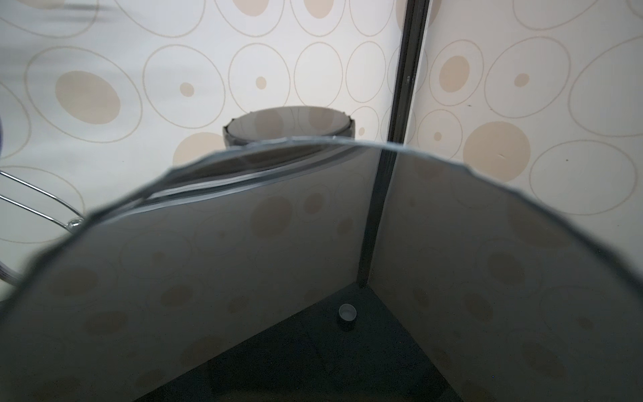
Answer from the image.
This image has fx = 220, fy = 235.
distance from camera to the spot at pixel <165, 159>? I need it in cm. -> 34.8
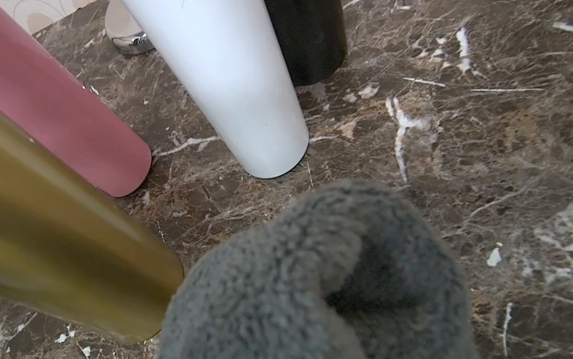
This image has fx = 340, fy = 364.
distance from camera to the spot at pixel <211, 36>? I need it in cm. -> 16.7
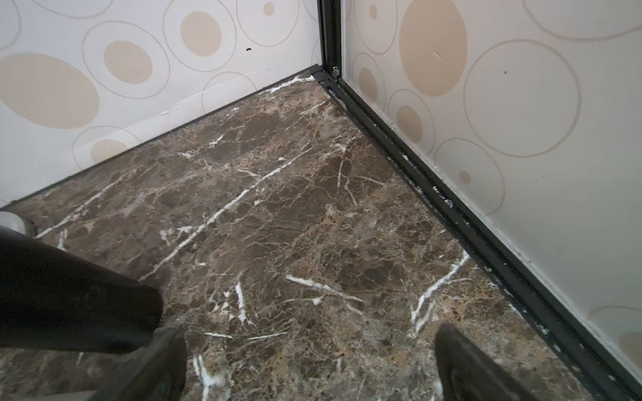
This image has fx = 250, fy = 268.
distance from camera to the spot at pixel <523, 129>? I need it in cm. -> 24.8
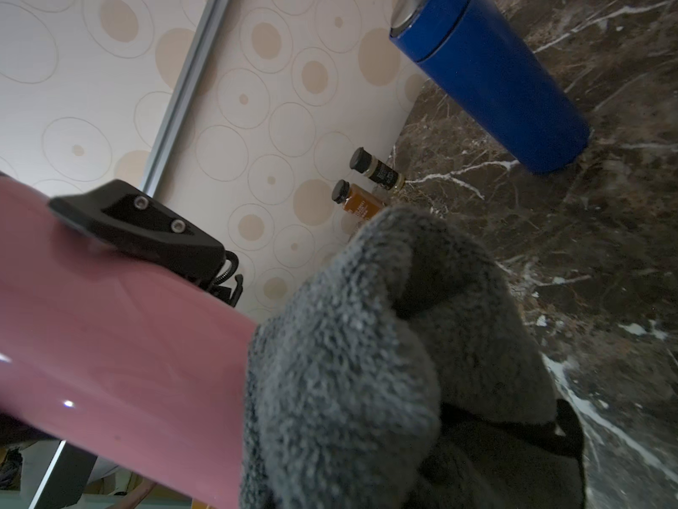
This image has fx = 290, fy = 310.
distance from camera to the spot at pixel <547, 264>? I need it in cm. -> 29.0
